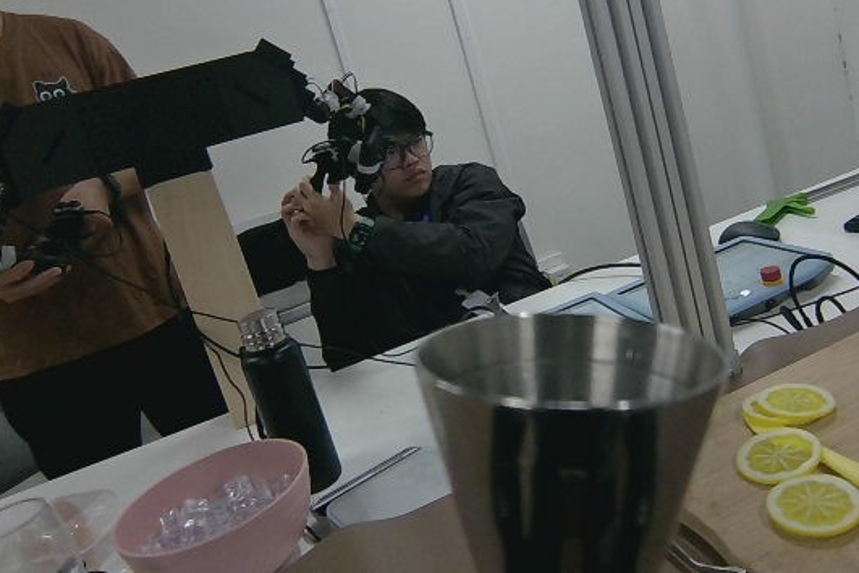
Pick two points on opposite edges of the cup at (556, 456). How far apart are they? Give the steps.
Real span ~ 5.2 cm
Edges: (444, 456), (696, 456)
Span in pixels = 696 - 444 = 252 px
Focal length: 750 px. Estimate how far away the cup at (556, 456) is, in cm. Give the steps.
Depth = focal length * real span / span in pixels = 750 * 5.2 / 252 = 15.5 cm
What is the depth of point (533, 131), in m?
2.821
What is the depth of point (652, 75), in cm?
63.5
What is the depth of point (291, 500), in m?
0.740
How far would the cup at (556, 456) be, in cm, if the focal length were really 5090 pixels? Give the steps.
Depth = focal length * real span / span in pixels = 5090 * 5.2 / 252 = 105.0 cm
